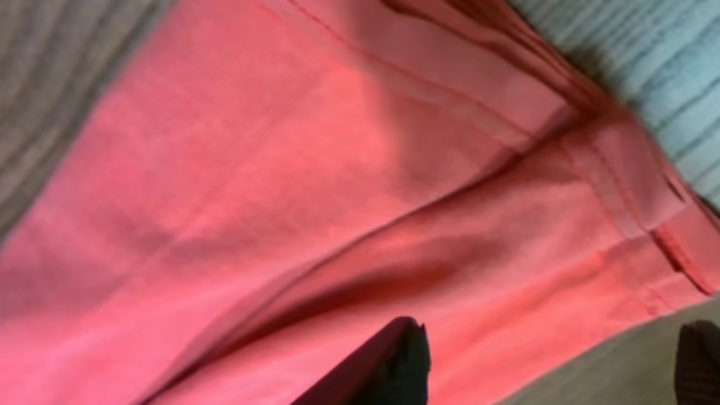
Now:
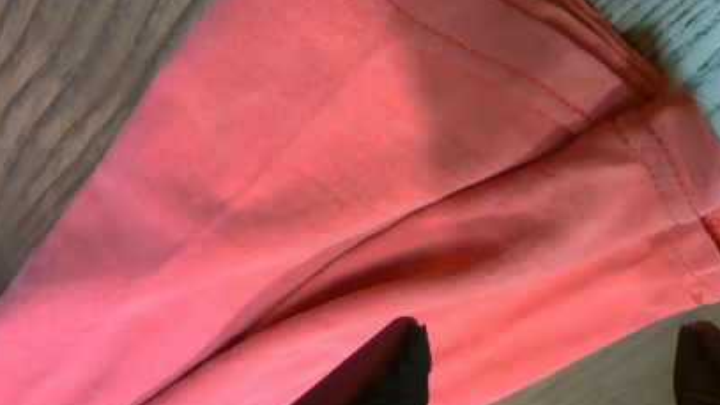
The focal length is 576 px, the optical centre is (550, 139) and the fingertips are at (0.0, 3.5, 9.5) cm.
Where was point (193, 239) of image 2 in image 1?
[138, 272]
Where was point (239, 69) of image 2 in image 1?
[181, 100]
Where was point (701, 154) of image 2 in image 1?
[642, 171]
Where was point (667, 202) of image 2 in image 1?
[614, 218]
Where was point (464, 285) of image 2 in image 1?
[418, 307]
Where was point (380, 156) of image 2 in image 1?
[328, 183]
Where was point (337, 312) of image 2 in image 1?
[291, 339]
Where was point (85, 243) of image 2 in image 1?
[23, 280]
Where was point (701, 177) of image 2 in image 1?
[644, 194]
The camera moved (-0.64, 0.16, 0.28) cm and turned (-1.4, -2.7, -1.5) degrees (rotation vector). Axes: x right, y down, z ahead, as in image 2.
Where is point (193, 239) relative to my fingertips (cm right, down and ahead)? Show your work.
Match in image 1: (138, 272)
Lens distortion: small, but the point shifts too little to triangulate reliably
Depth by eye: about 16.2 cm
Right of the camera = (x - centre x) * depth / focal length = (193 - 550) * 16.2 / 576 = -10.0 cm
Down from the camera = (y - centre y) * depth / focal length = (239 - 139) * 16.2 / 576 = 2.8 cm
Offset = (right, down, depth) - fingertips = (-10.0, 2.8, 16.2) - (0.0, 3.5, 9.5) = (-10.0, -0.7, 6.7) cm
Between the fingers? no
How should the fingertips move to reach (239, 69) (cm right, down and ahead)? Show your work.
Match in image 1: (181, 100)
Lens distortion: small, but the point shifts too little to triangulate reliably
Depth by eye: about 13.6 cm
Right of the camera = (x - centre x) * depth / focal length = (239 - 550) * 13.6 / 576 = -7.3 cm
Down from the camera = (y - centre y) * depth / focal length = (69 - 139) * 13.6 / 576 = -1.7 cm
Offset = (right, down, depth) - fingertips = (-7.3, -1.7, 13.6) - (0.0, 3.5, 9.5) = (-7.3, -5.2, 4.1) cm
Between the fingers? no
